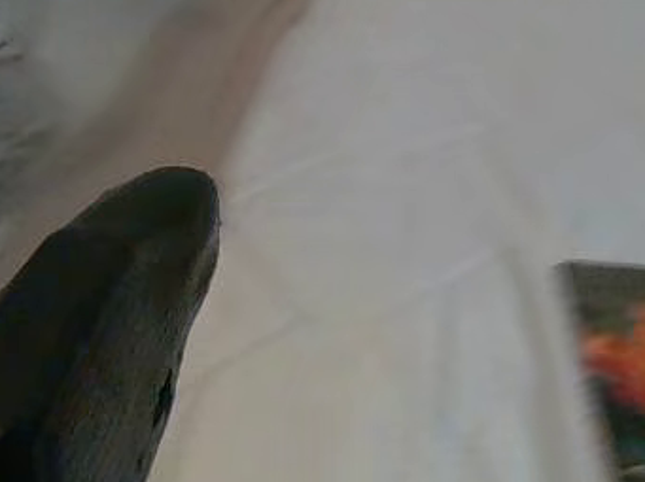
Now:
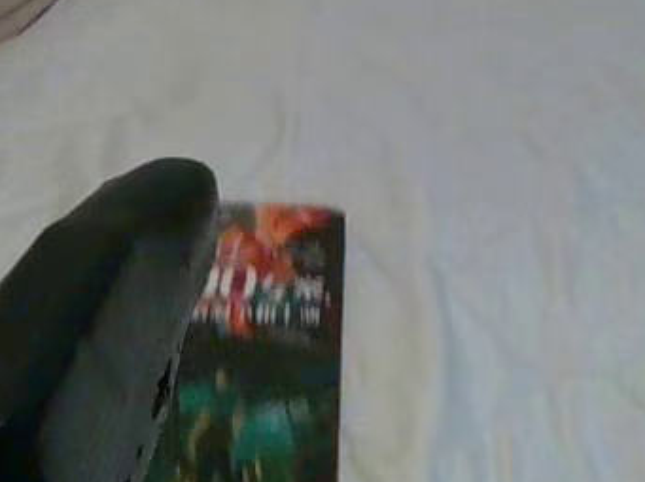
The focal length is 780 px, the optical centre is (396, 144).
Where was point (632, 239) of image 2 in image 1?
out of view
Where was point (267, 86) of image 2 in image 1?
[601, 99]
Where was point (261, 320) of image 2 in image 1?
out of view
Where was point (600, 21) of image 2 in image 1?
out of view
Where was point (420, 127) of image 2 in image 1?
out of view
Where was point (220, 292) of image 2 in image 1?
out of view
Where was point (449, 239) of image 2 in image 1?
out of view
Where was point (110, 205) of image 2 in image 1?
on the gripper
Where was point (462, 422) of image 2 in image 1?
out of view
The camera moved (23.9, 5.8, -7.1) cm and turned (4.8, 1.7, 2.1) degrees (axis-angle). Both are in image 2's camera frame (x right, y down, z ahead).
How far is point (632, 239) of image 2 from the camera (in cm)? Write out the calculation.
Same point in image 1: out of view, so can't triangulate
Estimated depth ≈ 49.9 cm
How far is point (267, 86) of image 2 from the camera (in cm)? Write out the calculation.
Same point in image 1: (601, 99)
Lens distortion: small
Corrected for the turn = (601, 99) rotated by (-4.8, -1.7, -2.1) degrees = (576, 157)
Parallax in x = 576 - 267 = 309 px
Pixels from centre = 576 - 396 = 180 px
Depth = (focal length · move right - pixels from centre · move ahead) / parallax = (780 · 23.9 - 180 · (-7.1)) / 309 = (18642 - (-1278)) / 309 = 19920 / 309 = 64.5 cm
